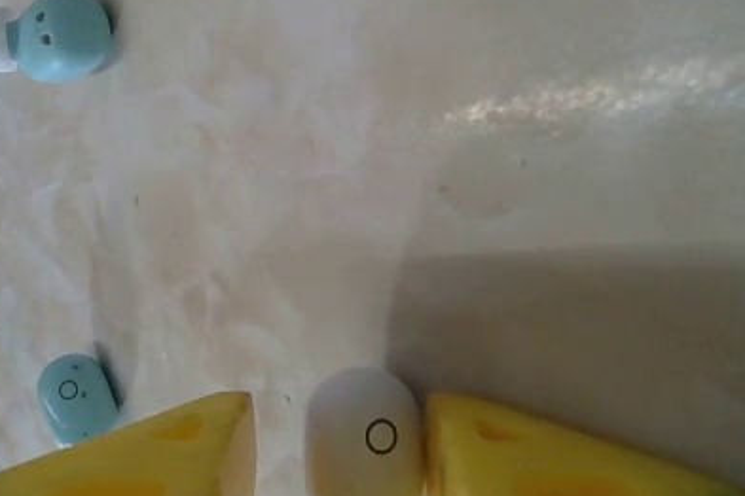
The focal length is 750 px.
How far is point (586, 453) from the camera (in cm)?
7.3
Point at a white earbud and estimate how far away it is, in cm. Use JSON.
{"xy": [364, 453], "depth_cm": 8.9}
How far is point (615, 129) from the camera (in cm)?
7.0
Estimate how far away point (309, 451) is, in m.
0.094
